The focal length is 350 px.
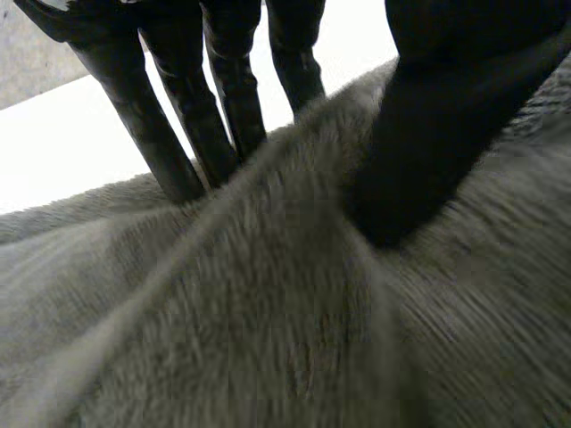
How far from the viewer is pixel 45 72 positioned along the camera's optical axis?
50.6 centimetres

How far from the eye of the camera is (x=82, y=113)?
423 mm

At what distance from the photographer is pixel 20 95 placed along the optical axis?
0.502 m

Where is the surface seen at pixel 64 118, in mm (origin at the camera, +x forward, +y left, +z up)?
(422, 269, 120)

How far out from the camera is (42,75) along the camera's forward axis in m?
0.506

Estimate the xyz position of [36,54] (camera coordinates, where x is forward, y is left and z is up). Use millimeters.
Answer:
(492, 354, 230)

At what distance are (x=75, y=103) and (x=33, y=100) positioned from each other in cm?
10.3

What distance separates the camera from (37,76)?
1.650 ft

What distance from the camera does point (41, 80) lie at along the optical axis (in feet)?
1.666

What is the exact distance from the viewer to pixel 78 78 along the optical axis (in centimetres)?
52.7

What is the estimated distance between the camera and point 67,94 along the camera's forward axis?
1.580 ft

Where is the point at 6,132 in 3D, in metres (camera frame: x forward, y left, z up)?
(0.426, 0.343, 0.104)

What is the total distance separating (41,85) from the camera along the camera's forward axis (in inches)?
20.06
